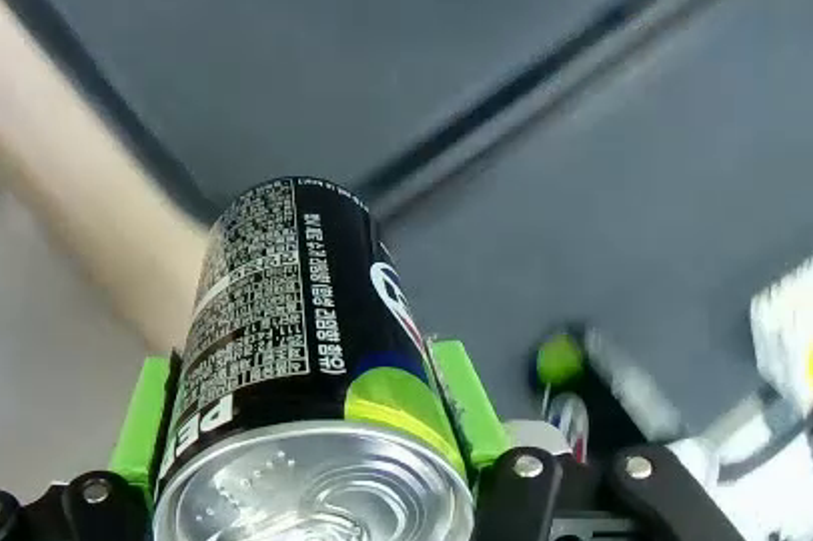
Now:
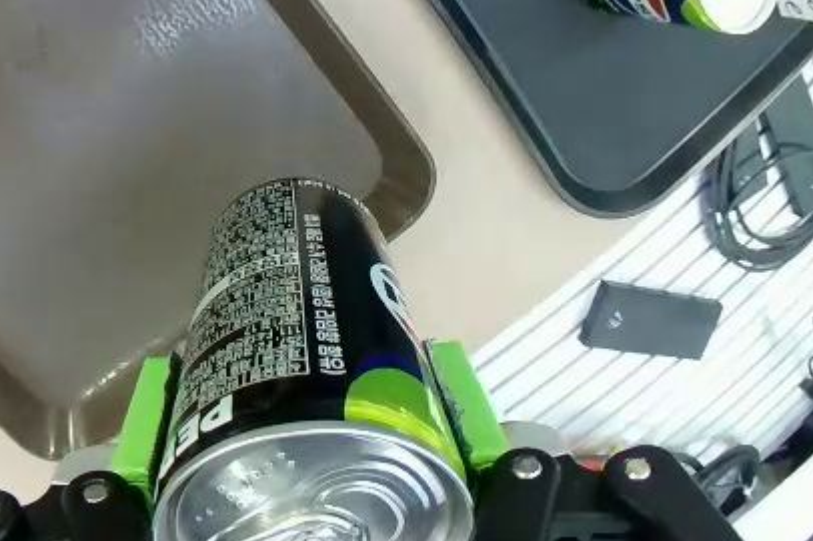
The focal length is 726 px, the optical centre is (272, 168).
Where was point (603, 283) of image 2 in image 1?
hidden
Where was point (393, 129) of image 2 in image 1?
hidden
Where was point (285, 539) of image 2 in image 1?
moved
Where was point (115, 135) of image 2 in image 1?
hidden
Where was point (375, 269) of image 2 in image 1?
on the gripper
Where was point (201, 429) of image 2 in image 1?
on the gripper
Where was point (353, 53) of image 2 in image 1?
hidden
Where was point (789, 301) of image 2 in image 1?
[753, 503]
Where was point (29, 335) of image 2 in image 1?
out of view
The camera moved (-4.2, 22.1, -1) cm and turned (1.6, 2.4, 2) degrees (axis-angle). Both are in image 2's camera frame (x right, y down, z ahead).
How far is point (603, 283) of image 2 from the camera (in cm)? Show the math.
Match in image 1: hidden, so can't triangulate
Depth ≈ 58.7 cm
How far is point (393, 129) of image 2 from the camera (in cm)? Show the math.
Match in image 1: hidden, so can't triangulate
Depth ≈ 37.2 cm
